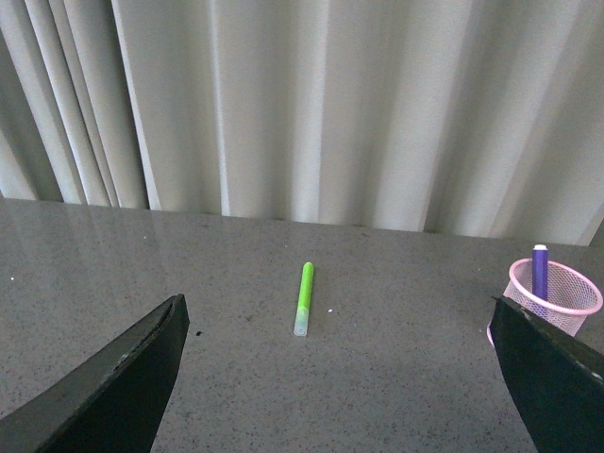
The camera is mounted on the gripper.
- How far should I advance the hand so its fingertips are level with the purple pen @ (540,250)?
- 0.283 m
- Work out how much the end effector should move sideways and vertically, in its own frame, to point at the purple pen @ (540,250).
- right 0.265 m, down 0.164 m
